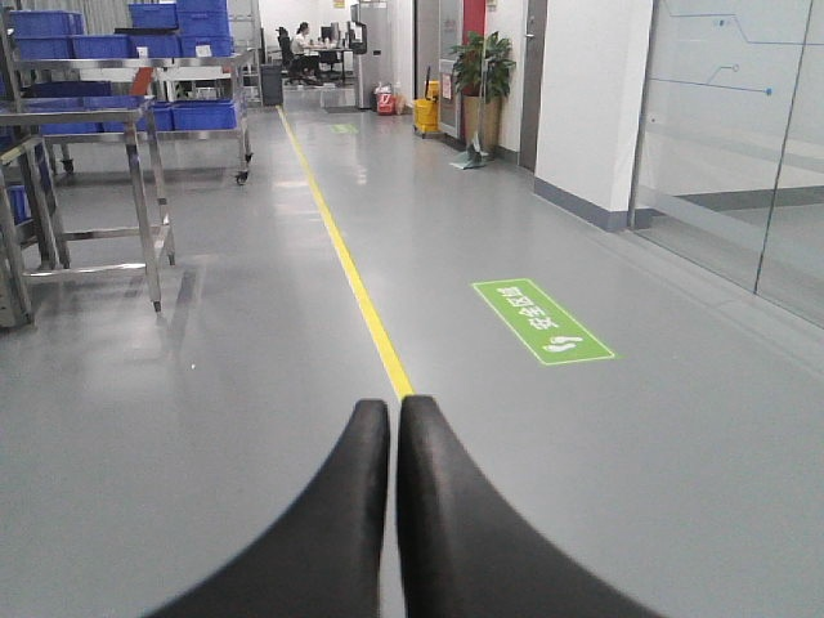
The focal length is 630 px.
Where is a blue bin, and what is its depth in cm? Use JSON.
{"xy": [90, 45], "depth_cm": 423.9}
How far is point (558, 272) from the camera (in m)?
2.868
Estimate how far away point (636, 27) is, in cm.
309.4
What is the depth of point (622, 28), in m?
3.157
